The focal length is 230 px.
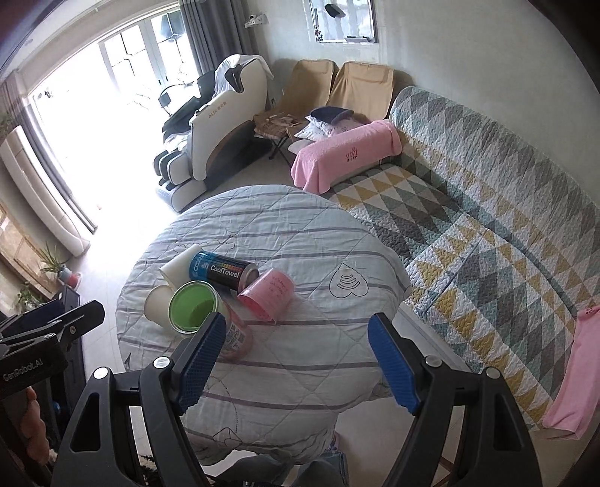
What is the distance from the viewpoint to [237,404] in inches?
10.86

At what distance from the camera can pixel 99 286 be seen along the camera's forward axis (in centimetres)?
144.6

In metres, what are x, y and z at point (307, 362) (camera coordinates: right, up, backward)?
(0.016, -0.149, -0.303)

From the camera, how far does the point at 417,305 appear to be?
0.73m

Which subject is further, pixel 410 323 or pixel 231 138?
pixel 231 138

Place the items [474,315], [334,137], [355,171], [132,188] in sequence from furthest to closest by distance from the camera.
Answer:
[132,188], [355,171], [334,137], [474,315]

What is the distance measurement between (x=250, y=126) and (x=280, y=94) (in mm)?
717

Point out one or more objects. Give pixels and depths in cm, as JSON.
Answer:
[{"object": "quilted sofa", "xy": [488, 240], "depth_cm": 74.5}, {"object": "pink cup", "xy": [268, 294], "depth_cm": 31.8}]

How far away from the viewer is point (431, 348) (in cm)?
89.1

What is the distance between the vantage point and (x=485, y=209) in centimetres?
78.2

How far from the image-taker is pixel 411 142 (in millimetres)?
989

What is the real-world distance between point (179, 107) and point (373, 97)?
1.76 m

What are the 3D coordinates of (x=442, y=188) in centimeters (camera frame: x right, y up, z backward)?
(74.0, 34.6, -96.2)

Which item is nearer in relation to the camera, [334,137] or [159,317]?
[159,317]

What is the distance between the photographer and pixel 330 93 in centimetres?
138.9

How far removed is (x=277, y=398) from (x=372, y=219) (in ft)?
2.58

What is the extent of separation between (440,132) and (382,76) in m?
0.54

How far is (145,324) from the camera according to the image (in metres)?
0.37
